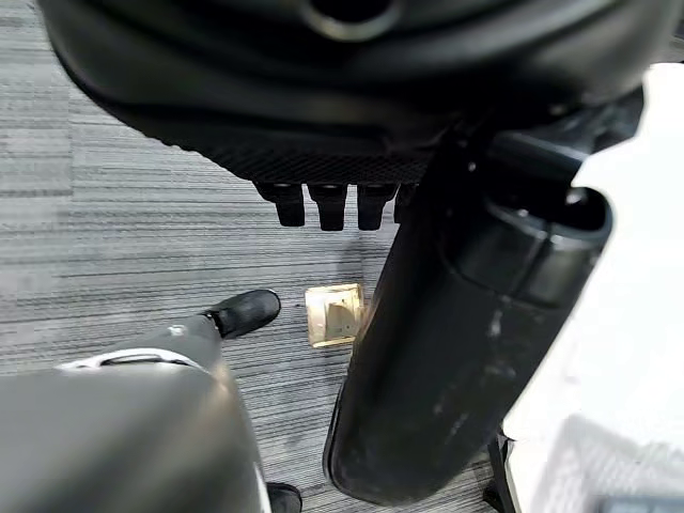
<question>What's the camera's distance to pixel (537, 172), in cm? Leave out the unit.</question>
<answer>4.7</answer>
<question>Is pixel (335, 286) at less than 200 cm from the camera? (yes/no)</question>
<answer>Yes</answer>
<question>Camera-to-pixel (26, 108) range, in cm? Leave out the unit.</question>
<answer>52.1</answer>
